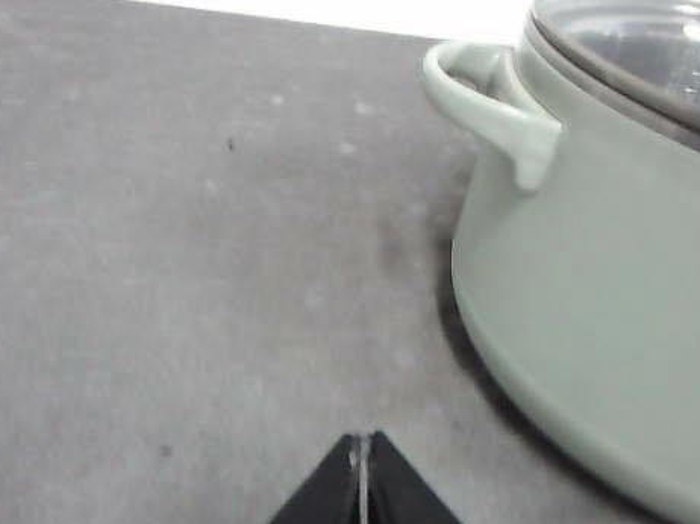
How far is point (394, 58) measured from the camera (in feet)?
2.13

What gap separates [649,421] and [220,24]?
0.56 metres

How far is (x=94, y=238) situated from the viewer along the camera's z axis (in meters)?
0.35

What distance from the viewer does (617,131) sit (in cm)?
19.9

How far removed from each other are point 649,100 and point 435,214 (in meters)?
0.23

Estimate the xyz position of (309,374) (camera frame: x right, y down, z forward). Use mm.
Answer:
(-17, 48, 288)

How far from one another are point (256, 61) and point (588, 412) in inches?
17.93

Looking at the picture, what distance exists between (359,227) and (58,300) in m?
0.16

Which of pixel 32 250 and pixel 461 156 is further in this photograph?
pixel 461 156

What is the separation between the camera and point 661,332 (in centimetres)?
20.0

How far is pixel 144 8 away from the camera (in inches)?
26.24

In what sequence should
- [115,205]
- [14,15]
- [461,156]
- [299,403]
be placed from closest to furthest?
[299,403], [115,205], [461,156], [14,15]

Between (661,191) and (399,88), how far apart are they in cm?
41.9

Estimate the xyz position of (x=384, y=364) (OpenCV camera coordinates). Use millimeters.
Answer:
(15, 45, 300)

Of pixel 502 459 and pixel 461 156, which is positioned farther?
pixel 461 156

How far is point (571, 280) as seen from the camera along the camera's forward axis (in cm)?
22.0

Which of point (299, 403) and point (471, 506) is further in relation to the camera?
point (299, 403)

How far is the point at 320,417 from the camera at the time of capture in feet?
0.88

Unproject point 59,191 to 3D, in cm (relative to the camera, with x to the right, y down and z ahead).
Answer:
(-15.7, -3.8, 38.2)

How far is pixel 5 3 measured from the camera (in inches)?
24.51

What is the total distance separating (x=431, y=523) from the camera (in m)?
0.08

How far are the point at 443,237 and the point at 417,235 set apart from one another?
1.5 cm

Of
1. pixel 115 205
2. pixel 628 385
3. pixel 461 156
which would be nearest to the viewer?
pixel 628 385
